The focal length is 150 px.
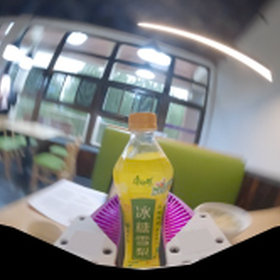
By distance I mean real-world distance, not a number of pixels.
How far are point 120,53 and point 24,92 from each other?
2.478 metres

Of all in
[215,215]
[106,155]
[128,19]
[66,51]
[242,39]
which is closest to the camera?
[215,215]

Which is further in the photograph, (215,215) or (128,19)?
(128,19)

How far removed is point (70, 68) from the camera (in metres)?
2.766

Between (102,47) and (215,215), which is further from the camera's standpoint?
(102,47)

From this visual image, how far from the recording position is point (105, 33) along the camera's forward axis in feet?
8.519

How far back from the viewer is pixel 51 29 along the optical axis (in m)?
2.396

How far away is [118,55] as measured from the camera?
282.6cm

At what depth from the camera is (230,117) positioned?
1.906 meters

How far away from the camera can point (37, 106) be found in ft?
8.870

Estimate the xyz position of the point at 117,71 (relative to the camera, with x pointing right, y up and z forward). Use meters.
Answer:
(-0.490, 1.438, 2.857)

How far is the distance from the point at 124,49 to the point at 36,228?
3.428m

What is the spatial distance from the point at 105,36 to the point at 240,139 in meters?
3.256

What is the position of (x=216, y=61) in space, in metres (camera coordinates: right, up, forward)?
(1.704, 1.743, 2.612)

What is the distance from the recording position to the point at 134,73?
2.884 m

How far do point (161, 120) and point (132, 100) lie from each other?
71.5 cm

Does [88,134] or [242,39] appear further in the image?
[88,134]

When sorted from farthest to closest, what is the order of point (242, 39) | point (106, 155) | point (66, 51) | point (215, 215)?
point (66, 51)
point (242, 39)
point (106, 155)
point (215, 215)

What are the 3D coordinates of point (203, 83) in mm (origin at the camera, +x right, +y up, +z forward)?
(1439, 1286, 2970)

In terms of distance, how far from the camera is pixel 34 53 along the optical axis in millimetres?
2494

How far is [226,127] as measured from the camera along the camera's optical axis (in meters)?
1.951

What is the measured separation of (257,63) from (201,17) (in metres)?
1.638

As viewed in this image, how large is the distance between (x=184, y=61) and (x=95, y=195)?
3.350 m
